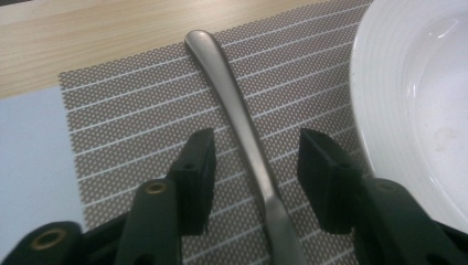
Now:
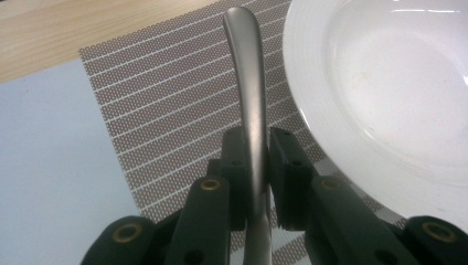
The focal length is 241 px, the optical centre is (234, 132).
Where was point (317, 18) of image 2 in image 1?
[392, 51]
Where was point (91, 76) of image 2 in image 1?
[69, 111]
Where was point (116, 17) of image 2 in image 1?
[117, 35]
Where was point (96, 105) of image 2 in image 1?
[70, 153]
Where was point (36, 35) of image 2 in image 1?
[15, 52]
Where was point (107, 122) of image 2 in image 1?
[82, 179]
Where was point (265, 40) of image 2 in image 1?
[309, 76]
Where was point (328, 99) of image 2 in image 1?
[420, 176]
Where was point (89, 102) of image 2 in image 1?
[61, 147]
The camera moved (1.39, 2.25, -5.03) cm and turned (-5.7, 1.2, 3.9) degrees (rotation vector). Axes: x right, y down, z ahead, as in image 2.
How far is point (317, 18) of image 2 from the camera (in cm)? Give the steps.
In image 1: (392, 51)
Lens distortion: small
With the camera's turn undone = (392, 51) rotated by (5.7, -1.2, -3.9) degrees = (384, 14)
Parallax in x = 384 − 317 = 67 px
Pixels from centre = 384 − 234 = 150 px
Depth = (focal length × move right − pixels from centre × move ahead) ÷ parallax = (241 × 1.39 − 150 × (-5.03)) ÷ 67 = (334.99 − (-754.5)) ÷ 67 = 1089.49 ÷ 67 = 16.3 cm
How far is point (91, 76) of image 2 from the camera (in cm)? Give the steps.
In image 1: (69, 111)
Lens distortion: small
With the camera's turn undone = (69, 111) rotated by (5.7, -1.2, -3.9) degrees = (58, 98)
Parallax in x = 58 − 91 = -33 px
Pixels from centre = 58 − 234 = -176 px
Depth = (focal length × move right − pixels from centre × move ahead) ÷ parallax = (241 × 1.39 − (-176) × (-5.03)) ÷ (-33) = (334.99 − 885.28) ÷ (-33) = -550.29 ÷ (-33) = 16.7 cm
